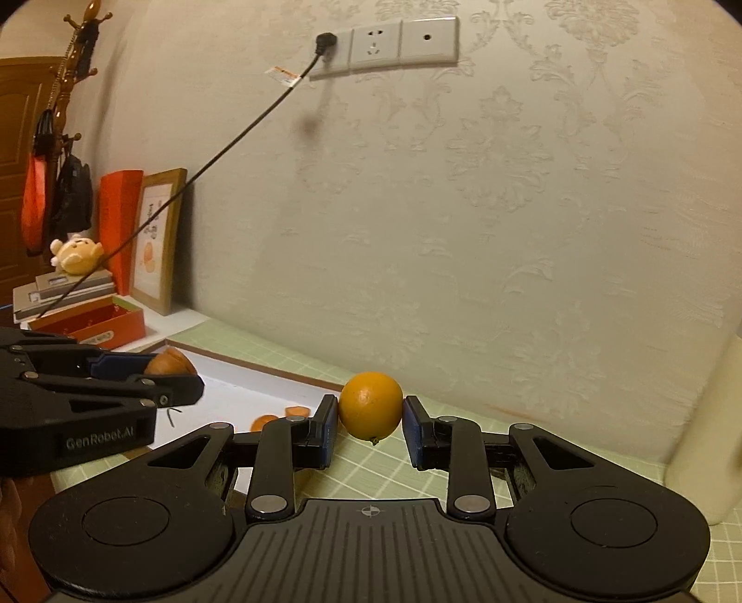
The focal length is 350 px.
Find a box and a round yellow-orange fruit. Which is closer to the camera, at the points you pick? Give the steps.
Box: pixel (109, 323), depth ≈ 51.5 cm
Round yellow-orange fruit: pixel (369, 407), depth ≈ 13.7 cm
Comparison: 13.7 < 51.5
Answer: round yellow-orange fruit
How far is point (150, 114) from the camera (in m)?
0.76
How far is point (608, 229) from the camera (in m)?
0.35
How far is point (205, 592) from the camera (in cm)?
3.3
